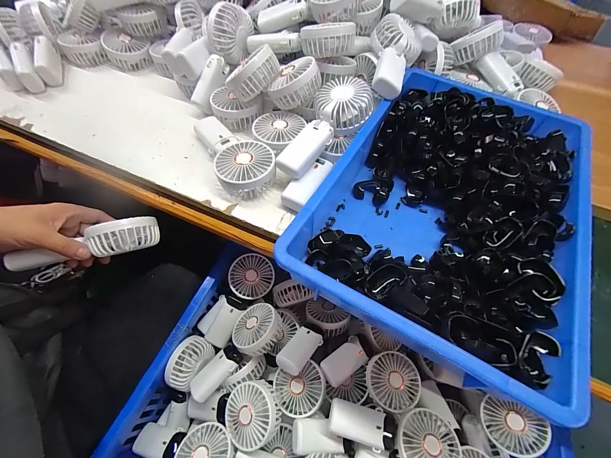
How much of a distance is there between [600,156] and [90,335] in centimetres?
90.8

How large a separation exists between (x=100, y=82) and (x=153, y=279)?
42.6 cm

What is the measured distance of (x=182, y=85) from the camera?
50.6 centimetres

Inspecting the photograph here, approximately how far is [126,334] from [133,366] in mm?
51

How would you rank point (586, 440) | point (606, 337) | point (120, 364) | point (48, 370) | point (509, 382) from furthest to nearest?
point (586, 440) > point (120, 364) > point (48, 370) > point (606, 337) > point (509, 382)

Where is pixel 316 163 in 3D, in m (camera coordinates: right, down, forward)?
(0.016, -0.095, 0.391)

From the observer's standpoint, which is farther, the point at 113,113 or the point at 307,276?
the point at 113,113

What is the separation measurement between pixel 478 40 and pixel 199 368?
2.505 ft

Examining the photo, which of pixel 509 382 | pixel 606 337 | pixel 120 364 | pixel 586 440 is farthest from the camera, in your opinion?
pixel 586 440

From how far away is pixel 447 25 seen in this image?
19.67 inches

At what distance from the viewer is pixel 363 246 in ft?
1.08

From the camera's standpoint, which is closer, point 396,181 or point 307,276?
point 307,276

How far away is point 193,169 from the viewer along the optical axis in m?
0.42

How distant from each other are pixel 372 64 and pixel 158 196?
0.43 metres

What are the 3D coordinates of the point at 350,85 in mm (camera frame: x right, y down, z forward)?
(67, -210, 391)

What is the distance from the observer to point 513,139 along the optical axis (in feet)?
1.17

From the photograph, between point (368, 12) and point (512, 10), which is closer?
point (368, 12)

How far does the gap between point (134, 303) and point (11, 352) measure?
0.17 metres

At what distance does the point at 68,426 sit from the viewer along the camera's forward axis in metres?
0.37

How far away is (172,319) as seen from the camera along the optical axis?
472 millimetres

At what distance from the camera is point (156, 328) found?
0.45 metres

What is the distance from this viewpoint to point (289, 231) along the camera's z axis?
27.4cm

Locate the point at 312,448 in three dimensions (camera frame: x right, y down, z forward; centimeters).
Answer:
(1.0, 32.1, 39.0)
